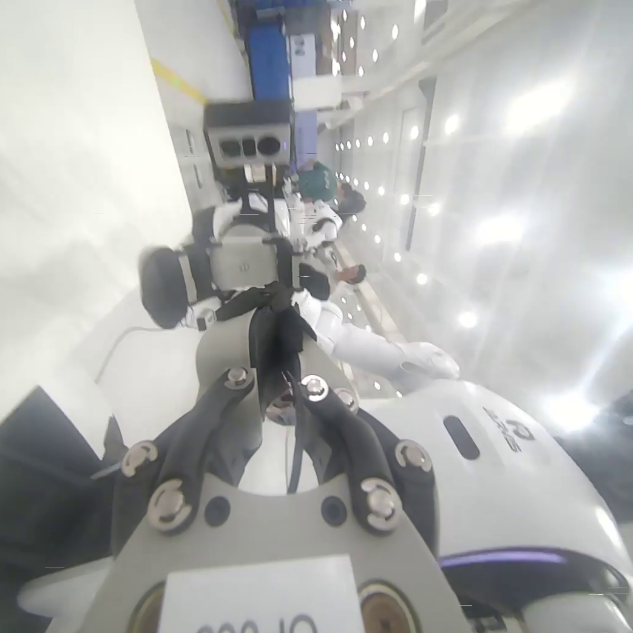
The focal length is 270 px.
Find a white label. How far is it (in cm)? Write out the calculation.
Pixel: (304, 599)
Endpoints: (164, 598), (357, 598)
Apparent span = 357 − 164 = 193 px
True span ≈ 3.3 cm
Depth = focal length × true span ÷ apparent span = 270 × 3.3 ÷ 193 = 4.6 cm
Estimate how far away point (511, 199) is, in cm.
374.8
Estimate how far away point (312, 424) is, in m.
0.086
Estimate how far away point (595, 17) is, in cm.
276.7
